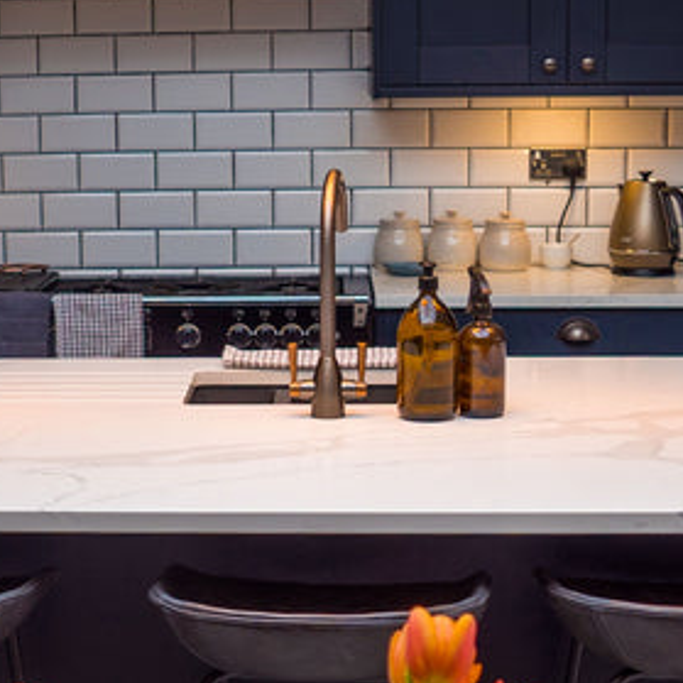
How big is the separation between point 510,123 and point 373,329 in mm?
940

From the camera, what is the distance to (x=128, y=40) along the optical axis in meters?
5.55

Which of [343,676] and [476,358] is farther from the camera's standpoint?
[476,358]

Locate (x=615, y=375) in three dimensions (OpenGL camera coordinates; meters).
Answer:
(0.53, -0.07, -3.56)

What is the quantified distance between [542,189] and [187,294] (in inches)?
48.2

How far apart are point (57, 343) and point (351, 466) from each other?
2.02m

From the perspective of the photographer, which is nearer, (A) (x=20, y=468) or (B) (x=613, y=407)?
(A) (x=20, y=468)

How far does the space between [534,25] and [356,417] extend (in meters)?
2.36

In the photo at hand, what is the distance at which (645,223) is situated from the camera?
5.26 m

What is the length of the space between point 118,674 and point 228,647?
47cm

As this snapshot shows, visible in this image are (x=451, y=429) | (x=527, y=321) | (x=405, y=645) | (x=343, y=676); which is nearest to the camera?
(x=405, y=645)

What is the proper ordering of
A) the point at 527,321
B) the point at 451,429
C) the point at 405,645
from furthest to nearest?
the point at 527,321 > the point at 451,429 > the point at 405,645

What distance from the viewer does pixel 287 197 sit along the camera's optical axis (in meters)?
5.59

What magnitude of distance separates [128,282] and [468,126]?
1.14 metres

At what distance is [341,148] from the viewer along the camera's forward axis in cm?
557

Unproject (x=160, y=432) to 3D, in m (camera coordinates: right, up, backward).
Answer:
(-0.30, -0.15, -2.99)

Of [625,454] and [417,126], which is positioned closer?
[625,454]

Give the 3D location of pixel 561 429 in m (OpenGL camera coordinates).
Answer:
(0.36, -0.14, -2.99)

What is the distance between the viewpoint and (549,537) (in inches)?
113

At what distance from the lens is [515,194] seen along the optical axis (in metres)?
5.56

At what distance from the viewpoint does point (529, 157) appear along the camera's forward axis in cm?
554

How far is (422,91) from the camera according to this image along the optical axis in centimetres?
524

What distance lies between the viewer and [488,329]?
10.1 feet
